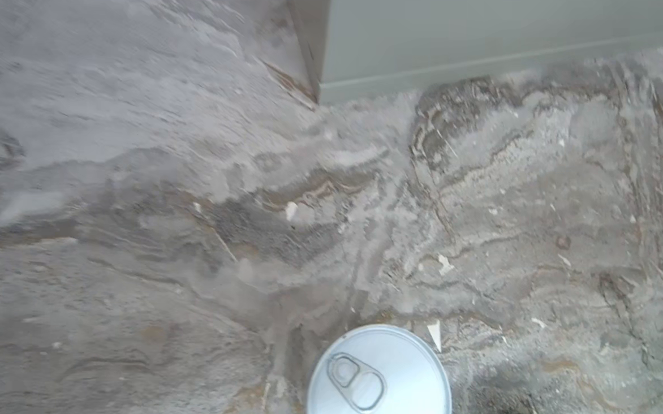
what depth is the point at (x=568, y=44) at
about 327mm

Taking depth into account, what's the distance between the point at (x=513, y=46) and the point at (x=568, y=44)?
about 61mm

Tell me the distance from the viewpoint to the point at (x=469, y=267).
about 276mm

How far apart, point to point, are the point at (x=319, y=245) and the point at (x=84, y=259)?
about 147mm

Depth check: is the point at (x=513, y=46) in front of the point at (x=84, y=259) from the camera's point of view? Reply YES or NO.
NO

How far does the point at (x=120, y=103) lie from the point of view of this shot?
about 289mm

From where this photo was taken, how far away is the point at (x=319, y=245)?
about 269mm

